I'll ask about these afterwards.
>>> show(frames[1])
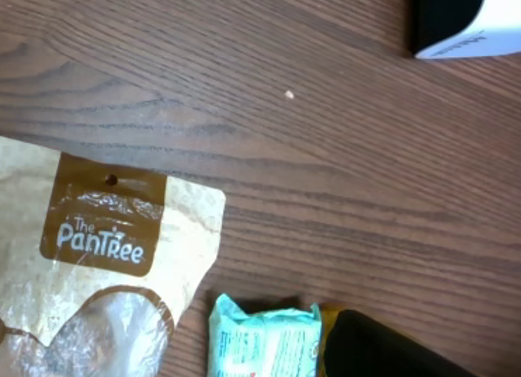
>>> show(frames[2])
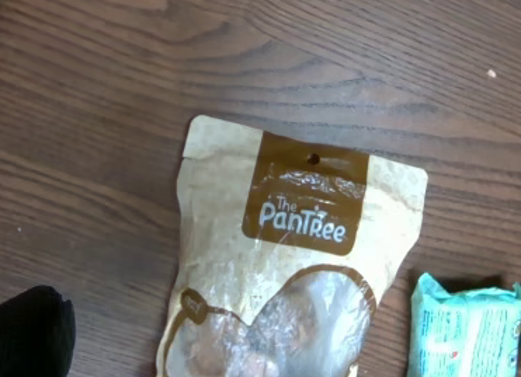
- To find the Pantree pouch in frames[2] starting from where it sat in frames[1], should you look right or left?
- Right
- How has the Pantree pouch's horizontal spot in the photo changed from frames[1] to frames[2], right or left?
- Right
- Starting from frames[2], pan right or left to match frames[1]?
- Right
